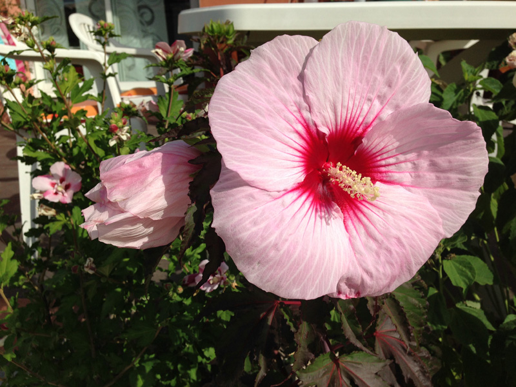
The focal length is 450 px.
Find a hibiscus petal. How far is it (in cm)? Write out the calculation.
Pixel: (265, 115)
Edges: (257, 186), (275, 38)
Span in the image = sqrt((275 - 257)^2 + (186 - 38)^2) = 149 px
Actual span ≈ 11.7 cm
Depth = focal length * actual span / span in the image = 450 * 11.7 / 149 = 35.3 cm
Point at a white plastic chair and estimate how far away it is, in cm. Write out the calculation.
Pixel: (115, 46)
Edges: (72, 14), (156, 97)
Span in the image = sqrt((156 - 72)^2 + (97 - 14)^2) = 118 px
Actual span ≈ 48.2 cm
Depth = focal length * actual span / span in the image = 450 * 48.2 / 118 = 183.8 cm
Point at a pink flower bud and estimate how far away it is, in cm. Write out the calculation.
Pixel: (141, 197)
Edges: (91, 237), (194, 148)
Span in the image = sqrt((194 - 91)^2 + (237 - 148)^2) = 136 px
Actual span ≈ 11.7 cm
Depth = focal length * actual span / span in the image = 450 * 11.7 / 136 = 38.7 cm
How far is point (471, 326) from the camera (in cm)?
69.1
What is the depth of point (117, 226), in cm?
38.1
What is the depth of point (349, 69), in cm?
36.7
